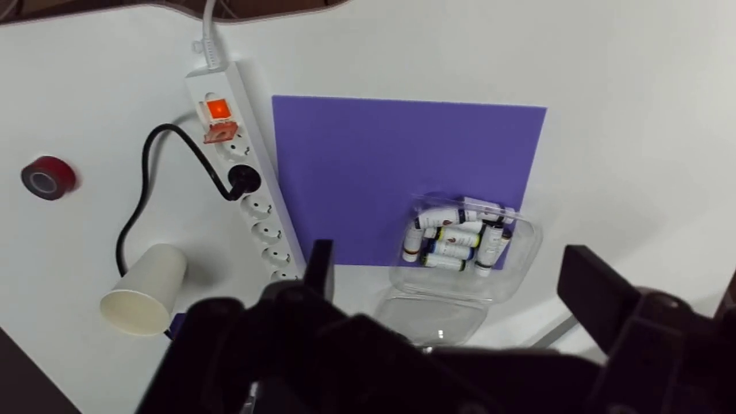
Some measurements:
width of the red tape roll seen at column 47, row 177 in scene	58 millimeters
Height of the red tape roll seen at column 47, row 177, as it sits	26 millimeters
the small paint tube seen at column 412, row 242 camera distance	586 millimeters
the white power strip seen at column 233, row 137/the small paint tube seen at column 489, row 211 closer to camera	The white power strip
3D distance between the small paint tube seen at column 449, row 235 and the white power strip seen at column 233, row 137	306 millimeters
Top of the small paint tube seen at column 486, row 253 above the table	37 millimeters
